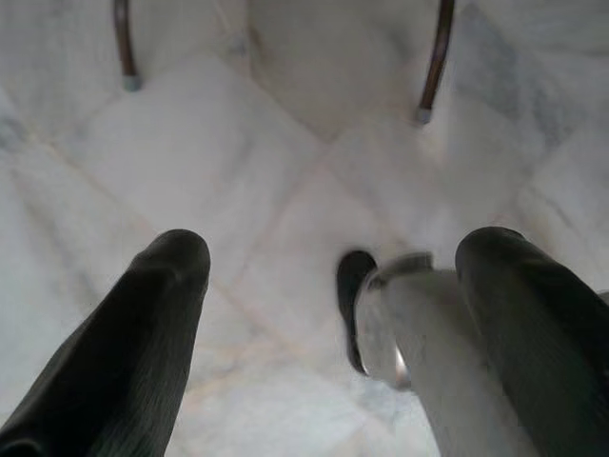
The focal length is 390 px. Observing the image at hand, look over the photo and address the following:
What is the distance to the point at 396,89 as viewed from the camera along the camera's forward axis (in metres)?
0.60

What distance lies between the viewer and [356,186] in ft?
1.96

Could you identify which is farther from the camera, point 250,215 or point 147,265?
point 250,215

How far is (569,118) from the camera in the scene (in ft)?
1.97

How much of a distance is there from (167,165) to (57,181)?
17.4 centimetres

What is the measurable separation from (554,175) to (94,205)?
71.5 cm

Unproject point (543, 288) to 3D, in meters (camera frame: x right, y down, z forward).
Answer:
(0.044, 0.011, 0.072)

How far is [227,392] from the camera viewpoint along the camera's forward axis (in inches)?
23.57

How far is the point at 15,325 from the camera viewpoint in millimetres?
601

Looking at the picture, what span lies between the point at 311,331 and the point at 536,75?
528mm

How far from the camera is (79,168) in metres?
0.59

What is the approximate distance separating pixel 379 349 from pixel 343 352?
35.6cm

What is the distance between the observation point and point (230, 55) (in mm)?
593

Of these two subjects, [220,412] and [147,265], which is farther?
[220,412]

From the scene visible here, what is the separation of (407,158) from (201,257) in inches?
21.52

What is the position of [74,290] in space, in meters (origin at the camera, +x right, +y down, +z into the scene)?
(-0.363, 0.098, 0.599)

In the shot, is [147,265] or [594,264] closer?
[147,265]

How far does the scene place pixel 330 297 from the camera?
1.966ft

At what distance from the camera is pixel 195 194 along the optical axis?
0.60m

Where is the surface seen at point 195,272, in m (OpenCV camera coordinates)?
(-0.026, 0.010, 0.088)

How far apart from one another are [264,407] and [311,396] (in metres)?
0.08
